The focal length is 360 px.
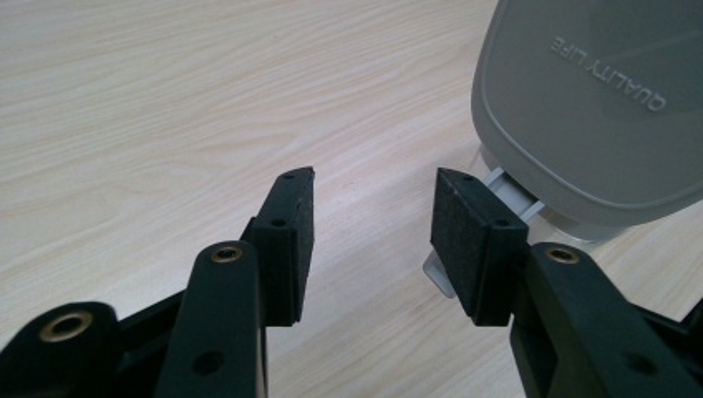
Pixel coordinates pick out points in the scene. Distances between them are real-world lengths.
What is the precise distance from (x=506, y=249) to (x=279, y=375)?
0.139 metres

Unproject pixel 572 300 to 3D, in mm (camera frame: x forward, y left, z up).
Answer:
(62, -38, -18)

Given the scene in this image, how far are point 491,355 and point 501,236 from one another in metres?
0.138

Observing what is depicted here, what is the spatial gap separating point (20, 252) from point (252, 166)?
136 mm

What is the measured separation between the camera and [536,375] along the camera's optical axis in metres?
0.069

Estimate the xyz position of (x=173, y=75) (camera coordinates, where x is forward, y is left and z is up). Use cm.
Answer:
(29.5, 14.7, 10.2)

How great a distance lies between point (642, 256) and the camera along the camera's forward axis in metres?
0.232

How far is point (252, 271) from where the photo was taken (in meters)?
0.070

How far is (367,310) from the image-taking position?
0.646ft

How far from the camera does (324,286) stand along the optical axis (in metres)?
0.203

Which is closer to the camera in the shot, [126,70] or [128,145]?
[128,145]

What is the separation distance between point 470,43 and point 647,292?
0.866 ft

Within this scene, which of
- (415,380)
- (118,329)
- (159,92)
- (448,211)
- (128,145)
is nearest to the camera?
(118,329)

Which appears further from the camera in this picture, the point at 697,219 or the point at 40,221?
the point at 697,219

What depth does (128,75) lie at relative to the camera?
0.291 metres

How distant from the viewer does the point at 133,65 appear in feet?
0.978

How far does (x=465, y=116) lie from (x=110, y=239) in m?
0.266

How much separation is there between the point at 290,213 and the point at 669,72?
9.5cm

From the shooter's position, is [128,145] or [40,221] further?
[128,145]

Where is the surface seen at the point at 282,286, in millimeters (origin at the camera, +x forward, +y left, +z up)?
(83, 16, -20)

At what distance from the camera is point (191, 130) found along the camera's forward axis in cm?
26.3

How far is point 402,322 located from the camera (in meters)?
0.195

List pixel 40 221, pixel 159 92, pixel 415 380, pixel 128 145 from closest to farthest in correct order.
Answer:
pixel 415 380, pixel 40 221, pixel 128 145, pixel 159 92
